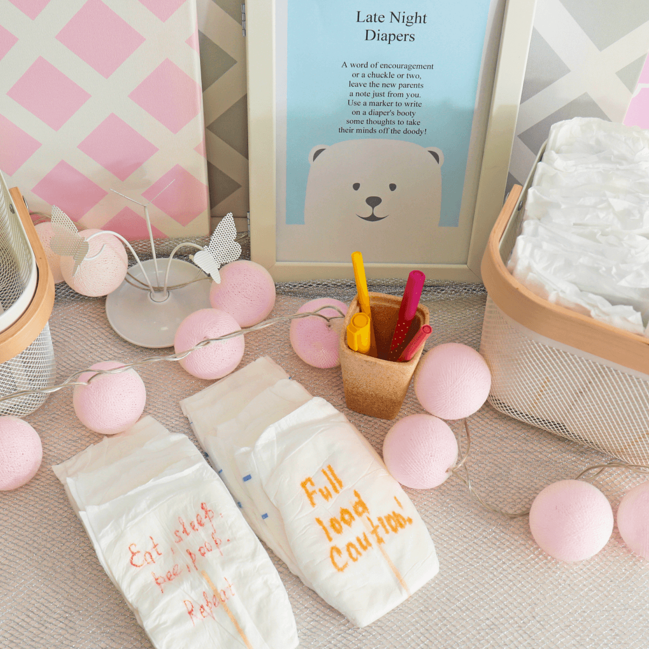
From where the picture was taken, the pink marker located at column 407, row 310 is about 22.4 inches away.
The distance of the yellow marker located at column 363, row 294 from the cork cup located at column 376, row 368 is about 2.3 inches.
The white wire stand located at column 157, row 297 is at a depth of 27.6 inches.
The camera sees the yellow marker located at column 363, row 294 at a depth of 22.7 inches.
